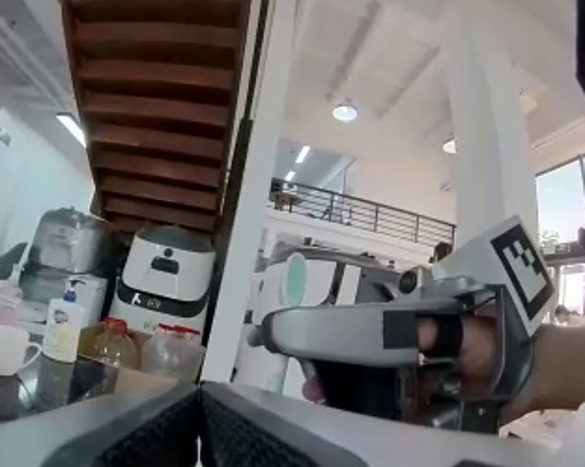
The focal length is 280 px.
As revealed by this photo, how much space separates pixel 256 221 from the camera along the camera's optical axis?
0.933 meters

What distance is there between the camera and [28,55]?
144.3 cm

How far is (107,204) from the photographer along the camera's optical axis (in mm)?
2395

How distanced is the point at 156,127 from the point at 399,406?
230.7 cm

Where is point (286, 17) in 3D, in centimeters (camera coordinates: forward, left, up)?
(114.3, -3.7, 97.6)

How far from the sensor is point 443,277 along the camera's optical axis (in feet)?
0.653

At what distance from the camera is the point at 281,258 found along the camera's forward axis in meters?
1.288

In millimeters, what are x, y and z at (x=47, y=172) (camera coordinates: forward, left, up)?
(2756, 3172, 872)

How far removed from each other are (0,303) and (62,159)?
153.24 inches

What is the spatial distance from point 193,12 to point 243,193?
1405mm

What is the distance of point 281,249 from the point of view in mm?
1355

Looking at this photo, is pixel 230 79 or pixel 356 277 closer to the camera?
pixel 356 277

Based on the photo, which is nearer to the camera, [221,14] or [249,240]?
[249,240]

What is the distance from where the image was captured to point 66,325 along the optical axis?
47.7 cm

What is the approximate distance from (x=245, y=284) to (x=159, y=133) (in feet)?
5.610

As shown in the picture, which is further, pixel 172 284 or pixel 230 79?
pixel 230 79

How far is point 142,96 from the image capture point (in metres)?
1.782

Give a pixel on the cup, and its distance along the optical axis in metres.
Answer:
[8,350], 0.303 metres
